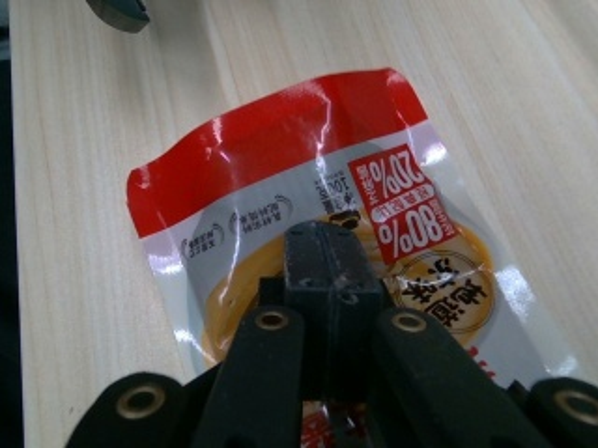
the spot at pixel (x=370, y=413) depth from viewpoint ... 7.6 centimetres
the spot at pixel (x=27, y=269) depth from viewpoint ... 12.2 centimetres
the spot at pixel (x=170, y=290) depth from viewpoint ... 11.7 centimetres
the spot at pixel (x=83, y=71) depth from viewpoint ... 14.7 centimetres
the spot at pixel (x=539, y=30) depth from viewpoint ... 14.1 centimetres
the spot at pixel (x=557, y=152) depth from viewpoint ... 12.6 centimetres
